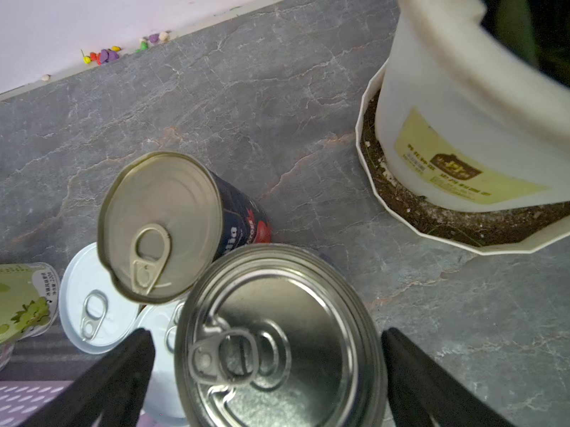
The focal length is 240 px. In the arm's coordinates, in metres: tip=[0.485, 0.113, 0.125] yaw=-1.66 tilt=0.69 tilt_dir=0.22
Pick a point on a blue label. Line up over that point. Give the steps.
Blue label: at (234, 222)
Where the gripper would land: (266, 341)
Offset right in the picture: about -0.022 m
Offset up in the picture: about 0.049 m
Picture right, in the arm's axes = (cos(yaw), sin(yaw)) = (cos(-1.66), sin(-1.66)) = (-0.089, -0.996)
Picture up, in the arm's axes = (-sin(yaw), cos(yaw)) = (0.996, -0.089)
Move = offset right * picture right + offset up * picture up = -0.022 * (-0.089, -0.996) + 0.049 * (0.996, -0.089) = (0.051, 0.018) m
Goal = tip + move = (0.485, 0.113) + (0.051, 0.018) = (0.536, 0.131) m
Distance to move = sqrt(0.051^2 + 0.018^2) = 0.054 m
Lined up before moving (within 0.02 m)? 0.054 >= 0.02, so no
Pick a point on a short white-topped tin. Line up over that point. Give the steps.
Short white-topped tin: at (97, 299)
Where the gripper would land: (266, 341)
Offset right in the picture: about -0.143 m
Offset up in the picture: about 0.002 m
Picture right, in the arm's axes = (cos(yaw), sin(yaw)) = (cos(-1.66), sin(-1.66)) = (-0.089, -0.996)
Picture up, in the arm's axes = (-sin(yaw), cos(yaw)) = (0.996, -0.089)
Move = offset right * picture right + offset up * picture up = -0.143 * (-0.089, -0.996) + 0.002 * (0.996, -0.089) = (0.015, 0.142) m
Goal = tip + move = (0.485, 0.113) + (0.015, 0.142) = (0.500, 0.255) m
Distance to move = sqrt(0.015^2 + 0.142^2) = 0.143 m
Lined up before moving (within 0.02 m)? 0.143 >= 0.02, so no
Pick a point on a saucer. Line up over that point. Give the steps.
Saucer: at (482, 229)
Where the gripper would land: (266, 341)
Offset right in the picture: about 0.134 m
Offset up in the picture: about 0.050 m
Picture right, in the arm's axes = (cos(yaw), sin(yaw)) = (cos(-1.66), sin(-1.66)) = (-0.089, -0.996)
Picture up, in the arm's axes = (-sin(yaw), cos(yaw)) = (0.996, -0.089)
Move = offset right * picture right + offset up * picture up = 0.134 * (-0.089, -0.996) + 0.050 * (0.996, -0.089) = (0.038, -0.138) m
Goal = tip + move = (0.485, 0.113) + (0.038, -0.138) = (0.523, -0.025) m
Distance to move = sqrt(0.038^2 + (-0.138)^2) = 0.143 m
Lined up before moving (within 0.02 m)? 0.143 >= 0.02, so no
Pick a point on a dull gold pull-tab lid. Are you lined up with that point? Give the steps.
Dull gold pull-tab lid: at (160, 225)
Where the gripper would land: (266, 341)
Offset right in the picture: about -0.056 m
Offset up in the picture: about 0.046 m
Picture right, in the arm's axes = (cos(yaw), sin(yaw)) = (cos(-1.66), sin(-1.66)) = (-0.089, -0.996)
Picture up, in the arm's axes = (-sin(yaw), cos(yaw)) = (0.996, -0.089)
Move = offset right * picture right + offset up * picture up = -0.056 * (-0.089, -0.996) + 0.046 * (0.996, -0.089) = (0.051, 0.052) m
Goal = tip + move = (0.485, 0.113) + (0.051, 0.052) = (0.536, 0.165) m
Distance to move = sqrt(0.051^2 + 0.052^2) = 0.073 m
Lined up (within 0.02 m)? 0.073 >= 0.02, so no
